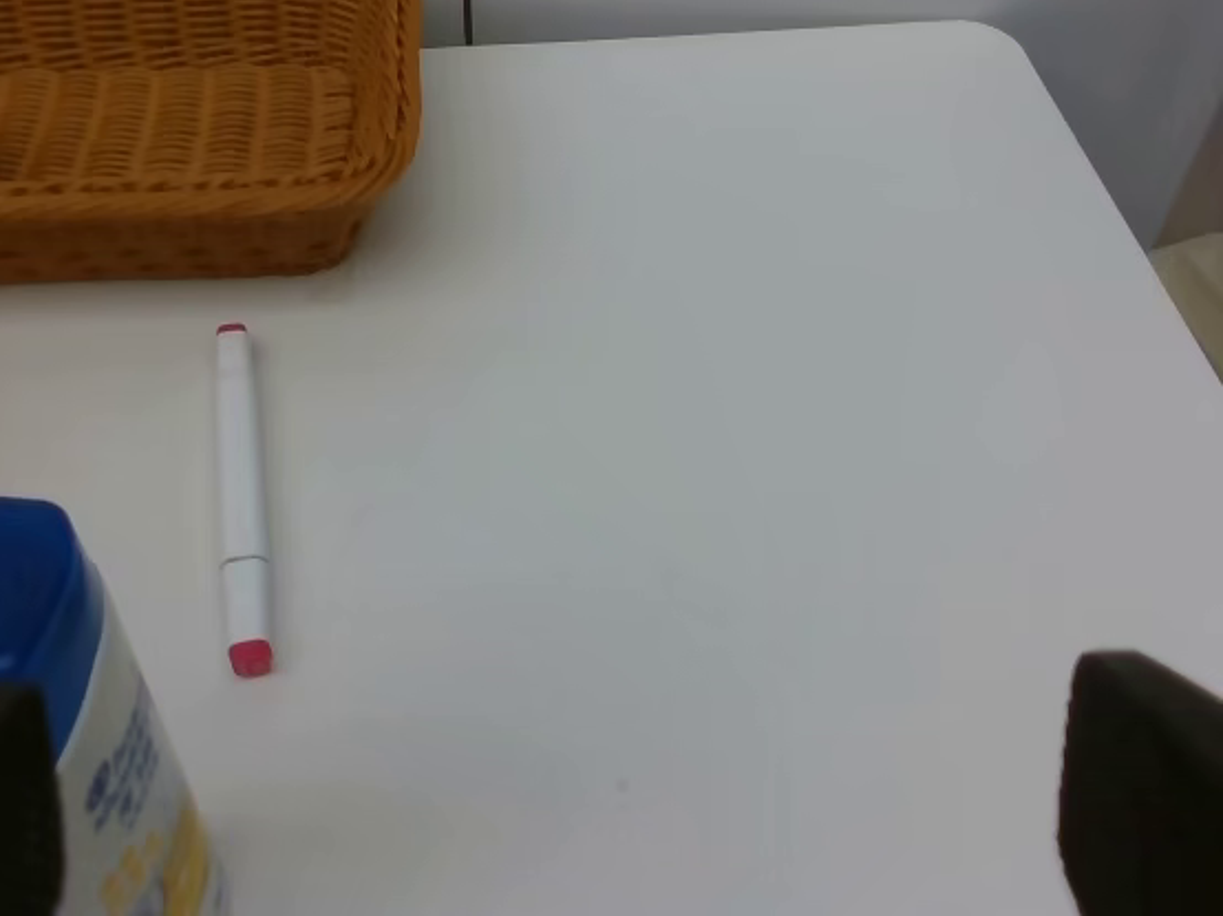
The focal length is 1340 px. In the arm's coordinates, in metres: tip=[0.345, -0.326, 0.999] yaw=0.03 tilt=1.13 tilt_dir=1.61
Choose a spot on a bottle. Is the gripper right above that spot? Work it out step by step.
Bottle: at (3, 603)
Going straight down, the gripper lands: below the picture
Offset right in the picture ≈ -0.096 m
Offset up in the picture ≈ 0.082 m
Picture right, in the arm's axes = (cos(yaw), sin(yaw)) = (cos(0.03), sin(0.03)) = (1.000, 0.030)
Picture up, in the arm's axes = (-sin(yaw), cos(yaw)) = (-0.030, 1.000)
Move = offset right × picture right + offset up × picture up = -0.096 × (1.000, 0.030) + 0.082 × (-0.030, 1.000) = (-0.098, 0.079) m
Goal = tip + move = (0.345, -0.326) + (-0.098, 0.079) = (0.247, -0.247) m
Distance to move = √((-0.098)² + 0.079²) = 0.126 m
Lined up (within 0.02 m)? 0.126 ≥ 0.02, so no
